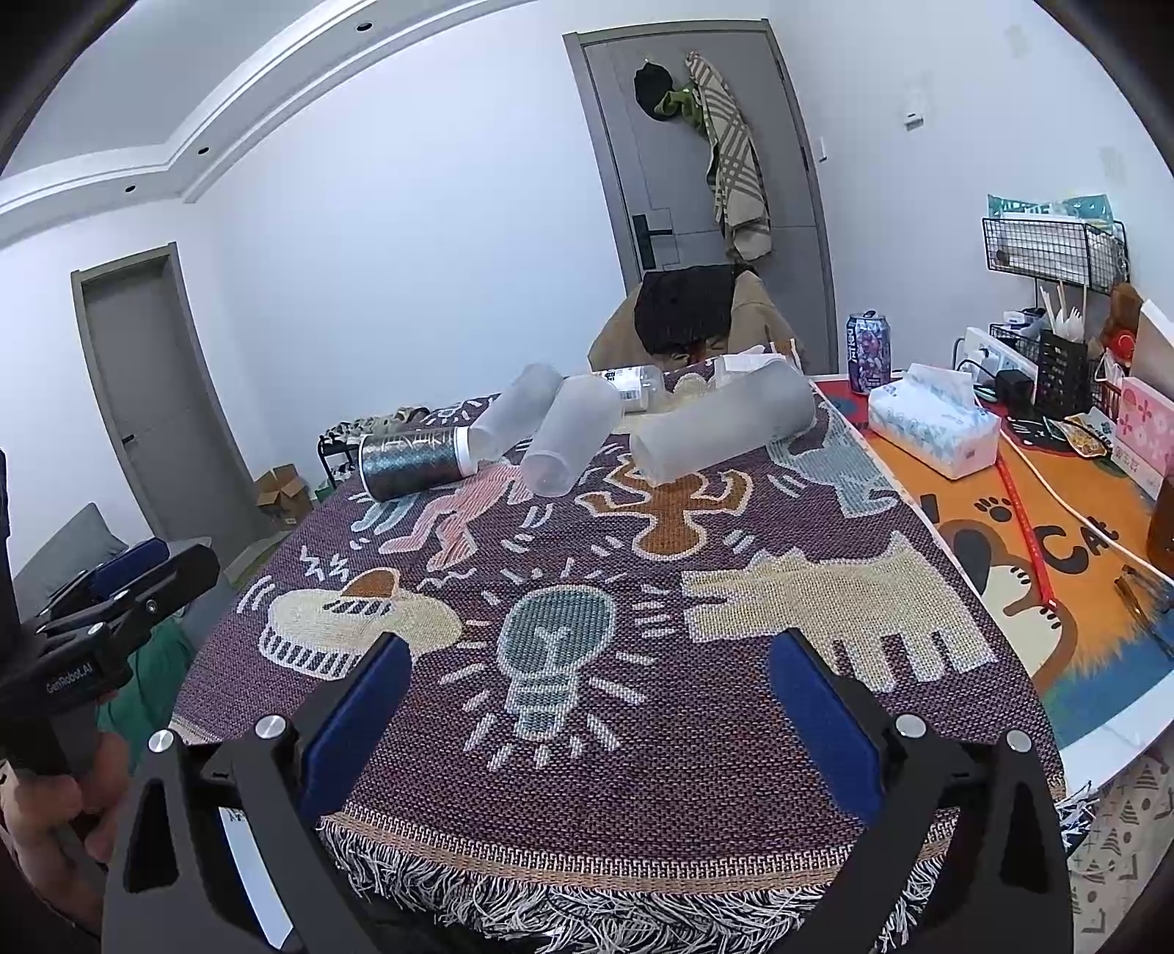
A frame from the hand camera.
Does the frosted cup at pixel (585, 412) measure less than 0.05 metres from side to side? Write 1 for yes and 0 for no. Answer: 0
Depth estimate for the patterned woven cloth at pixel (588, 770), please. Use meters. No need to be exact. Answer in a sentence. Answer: The camera is separated from the patterned woven cloth at pixel (588, 770) by 0.20 metres.
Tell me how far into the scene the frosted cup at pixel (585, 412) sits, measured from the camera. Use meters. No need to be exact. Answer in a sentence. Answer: From the lens, the frosted cup at pixel (585, 412) is about 0.49 metres away.
